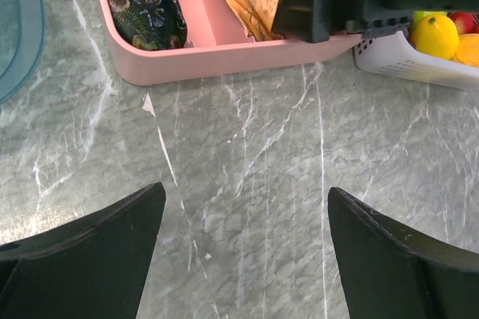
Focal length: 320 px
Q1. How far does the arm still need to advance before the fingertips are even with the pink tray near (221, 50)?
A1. Estimated 15 cm.

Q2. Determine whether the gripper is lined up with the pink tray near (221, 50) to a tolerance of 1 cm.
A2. no

